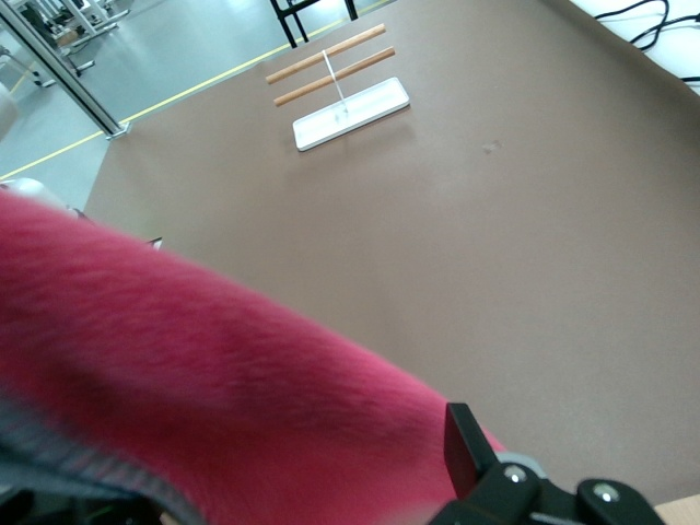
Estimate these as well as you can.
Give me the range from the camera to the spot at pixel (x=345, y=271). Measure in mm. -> The depth is 636 mm.
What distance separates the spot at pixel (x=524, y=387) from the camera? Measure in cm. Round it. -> It's about 45 cm away.
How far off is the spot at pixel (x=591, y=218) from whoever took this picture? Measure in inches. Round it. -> 22 in, roughly.
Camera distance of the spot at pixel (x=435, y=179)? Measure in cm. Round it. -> It's 69 cm away.
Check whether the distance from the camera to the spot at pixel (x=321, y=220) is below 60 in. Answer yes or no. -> Yes.
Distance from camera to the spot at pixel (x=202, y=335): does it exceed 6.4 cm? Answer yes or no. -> Yes.
